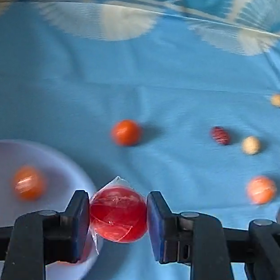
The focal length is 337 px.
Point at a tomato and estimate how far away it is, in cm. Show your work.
Location: (126, 132)
Opposite edges: (111, 132), (142, 132)
Span in the image = 142 − 111 = 31 px
True span ≈ 4.3 cm
Distance = focal length × true span ÷ span in the image = 337 × 4.3 ÷ 31 = 46.7 cm
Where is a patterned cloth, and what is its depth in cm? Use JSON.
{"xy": [175, 69], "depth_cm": 58.7}
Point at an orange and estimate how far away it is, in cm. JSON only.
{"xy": [261, 189], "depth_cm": 42.6}
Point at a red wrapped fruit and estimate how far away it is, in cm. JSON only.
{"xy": [117, 214], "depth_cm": 13.3}
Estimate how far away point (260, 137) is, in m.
0.53
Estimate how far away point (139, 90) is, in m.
0.53
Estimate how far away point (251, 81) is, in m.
0.61
